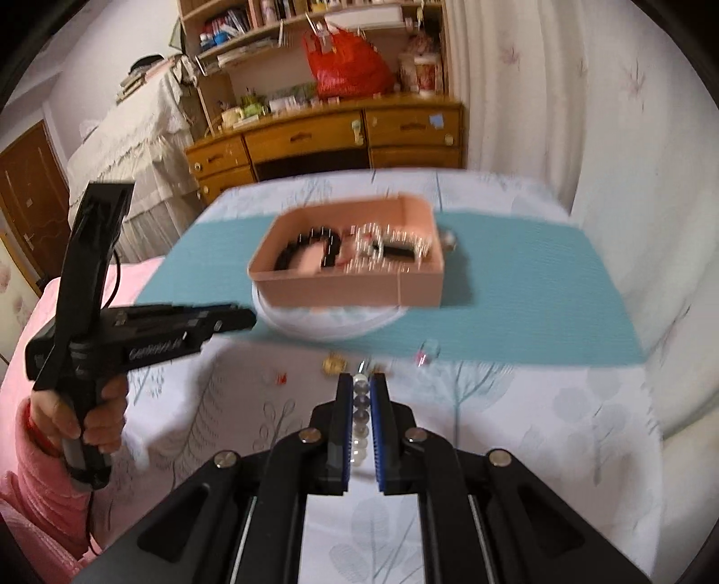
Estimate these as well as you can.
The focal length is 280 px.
Depth of the point at (161, 378) from the viewer?
1. 9 in 2. 1 in 3. 4 in 4. 2 in
Answer: 1. 9 in
The point at (548, 116) or the point at (276, 99), farther from camera?
1. the point at (548, 116) 2. the point at (276, 99)
Answer: 2. the point at (276, 99)
How much greater is the camera distance to the point at (426, 128) than to the point at (182, 444)?
1. 38 in 2. 24 in 3. 60 in
Answer: 2. 24 in
Which has the lower depth value, the point at (471, 482) or the point at (292, 91)?
1. the point at (292, 91) 2. the point at (471, 482)
Answer: 2. the point at (471, 482)
Find the real distance, not the image one, between the point at (471, 482) and the point at (548, 116).
1. 42 in 2. 23 in
Answer: 2. 23 in
